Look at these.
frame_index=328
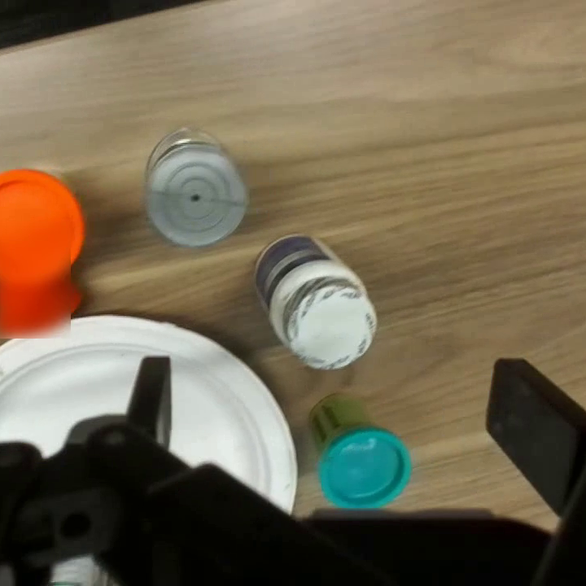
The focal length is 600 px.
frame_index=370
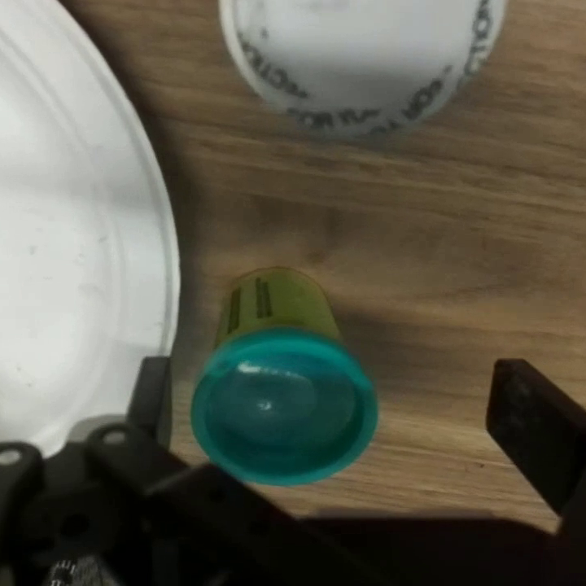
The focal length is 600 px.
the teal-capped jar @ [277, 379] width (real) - 4.7 cm.
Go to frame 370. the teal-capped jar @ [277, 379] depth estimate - 16.2 cm.
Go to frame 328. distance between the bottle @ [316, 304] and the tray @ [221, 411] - 12.9 cm.
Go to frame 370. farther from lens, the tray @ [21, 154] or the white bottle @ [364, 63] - The tray.
